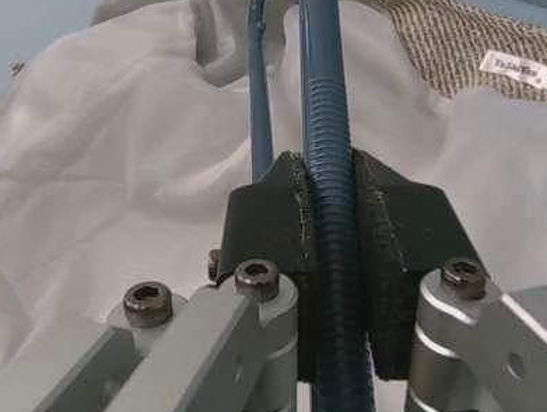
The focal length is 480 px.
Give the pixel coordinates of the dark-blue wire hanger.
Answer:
(319, 129)

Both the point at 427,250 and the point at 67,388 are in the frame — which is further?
the point at 427,250

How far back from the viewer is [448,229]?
0.101 meters

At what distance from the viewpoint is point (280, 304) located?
0.086 meters

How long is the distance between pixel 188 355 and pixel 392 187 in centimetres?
6.5

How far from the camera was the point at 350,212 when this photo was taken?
12.3 cm

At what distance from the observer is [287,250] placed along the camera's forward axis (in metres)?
0.098

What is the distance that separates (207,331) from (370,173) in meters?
0.063

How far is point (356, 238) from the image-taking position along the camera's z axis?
12.0 centimetres

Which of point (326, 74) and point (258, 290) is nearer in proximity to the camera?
point (258, 290)

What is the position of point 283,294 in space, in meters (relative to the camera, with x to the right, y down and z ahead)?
(0.002, 0.016, 0.088)

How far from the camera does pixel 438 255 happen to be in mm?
94

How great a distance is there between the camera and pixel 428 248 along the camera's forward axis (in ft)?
0.315

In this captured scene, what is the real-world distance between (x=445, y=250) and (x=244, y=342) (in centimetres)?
4.4

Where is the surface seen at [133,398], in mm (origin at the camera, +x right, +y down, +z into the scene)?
(-17, 24, 62)

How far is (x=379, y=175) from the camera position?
11.8 cm

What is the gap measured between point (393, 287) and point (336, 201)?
0.114ft

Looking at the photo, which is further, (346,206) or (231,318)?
(346,206)
